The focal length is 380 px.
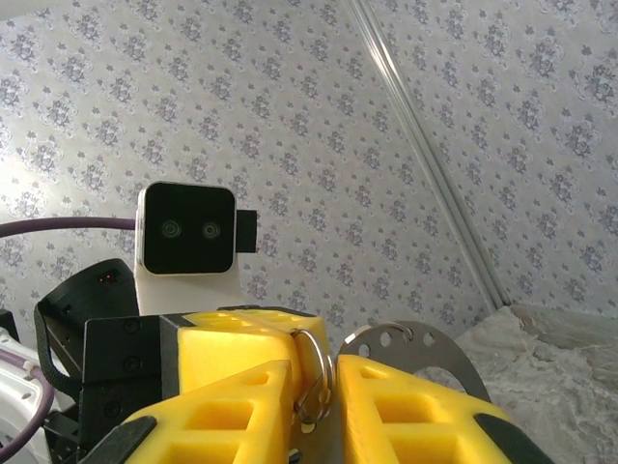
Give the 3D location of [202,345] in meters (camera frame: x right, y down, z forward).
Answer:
(-0.031, 0.032, 0.107)

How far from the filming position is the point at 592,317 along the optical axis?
64.2cm

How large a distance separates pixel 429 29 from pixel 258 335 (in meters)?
0.768

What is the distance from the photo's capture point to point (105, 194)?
0.691 meters

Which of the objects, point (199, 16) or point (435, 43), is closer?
point (435, 43)

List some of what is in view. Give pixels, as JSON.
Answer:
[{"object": "thin wire ring", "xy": [314, 367]}, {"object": "keyring", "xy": [425, 343]}]

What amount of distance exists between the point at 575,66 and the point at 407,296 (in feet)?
1.675

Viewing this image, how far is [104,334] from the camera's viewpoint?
14.6cm

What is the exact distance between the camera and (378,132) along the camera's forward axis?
0.838 metres

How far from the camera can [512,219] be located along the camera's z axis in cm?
74.0

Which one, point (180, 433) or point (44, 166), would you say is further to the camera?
point (44, 166)

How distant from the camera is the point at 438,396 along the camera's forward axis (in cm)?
7.0

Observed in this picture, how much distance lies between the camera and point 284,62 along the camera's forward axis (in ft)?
2.609

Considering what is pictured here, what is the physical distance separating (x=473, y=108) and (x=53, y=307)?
71.8 centimetres

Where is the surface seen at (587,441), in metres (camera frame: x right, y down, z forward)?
(0.321, 0.241, 0.432)

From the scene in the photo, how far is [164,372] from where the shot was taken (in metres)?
0.128

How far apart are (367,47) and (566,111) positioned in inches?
17.83

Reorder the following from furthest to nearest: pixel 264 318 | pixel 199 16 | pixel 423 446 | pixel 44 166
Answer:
pixel 199 16 → pixel 44 166 → pixel 264 318 → pixel 423 446
